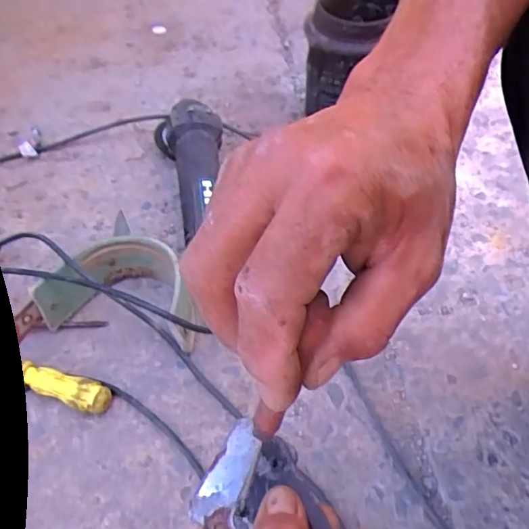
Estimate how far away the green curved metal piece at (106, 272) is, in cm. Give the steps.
Opposite edges: (24, 234), (210, 333)
True size ≈ 23.3 cm
Size in pixels = √((210 - 24)² + (333 - 234)²) = 211 px
Focal length ≈ 520 px
Depth = focal length × true size / size in pixels = 520 × 23.3 / 211 = 57.4 cm
